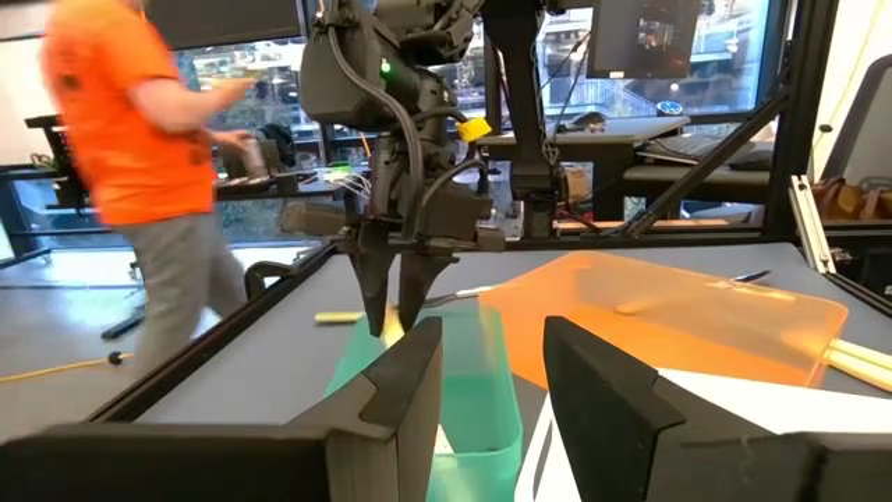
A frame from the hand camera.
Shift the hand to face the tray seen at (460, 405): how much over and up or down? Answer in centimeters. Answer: Roughly 0.2 centimetres to the left and 19.0 centimetres down.
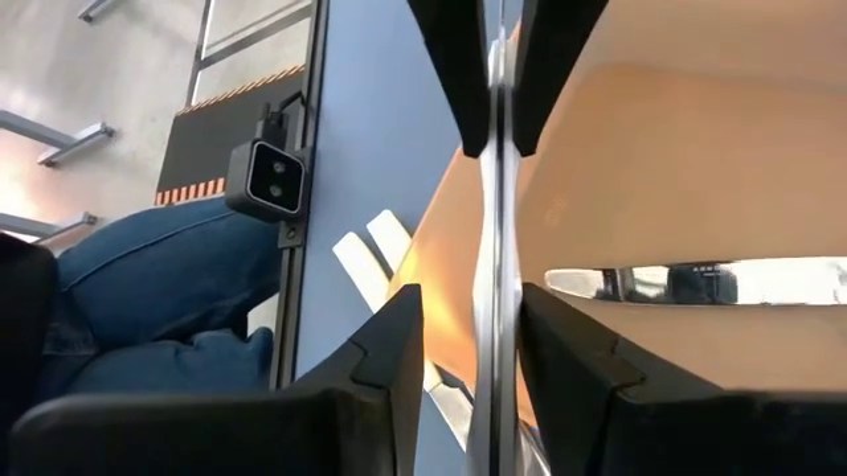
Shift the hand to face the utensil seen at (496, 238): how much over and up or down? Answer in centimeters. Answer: Roughly 0.6 centimetres to the right and 2.2 centimetres up.
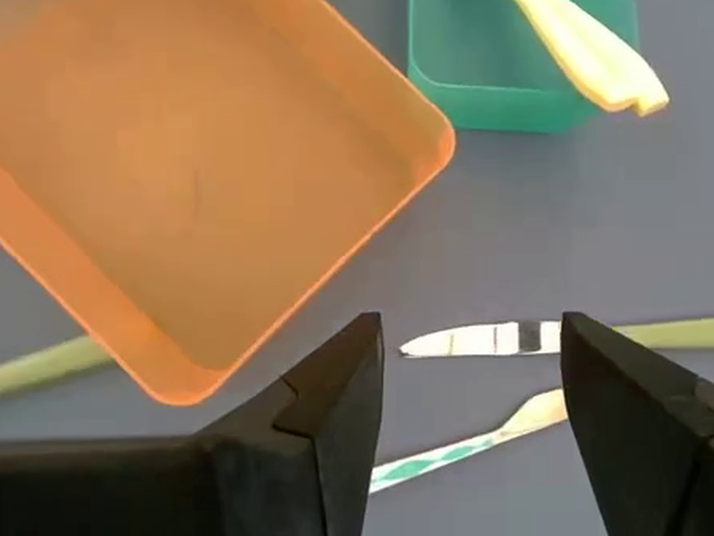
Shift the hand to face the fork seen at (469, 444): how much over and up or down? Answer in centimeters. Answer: Roughly 1.9 centimetres to the right and 14.9 centimetres down.
